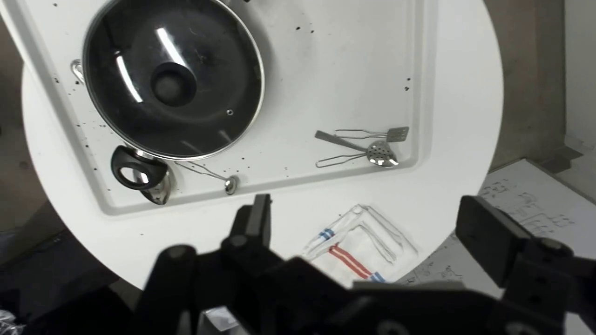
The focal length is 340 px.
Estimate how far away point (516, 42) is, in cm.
115.2
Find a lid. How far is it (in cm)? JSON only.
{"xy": [219, 60], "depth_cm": 55.8}
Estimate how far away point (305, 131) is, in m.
0.622
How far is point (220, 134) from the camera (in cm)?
55.4
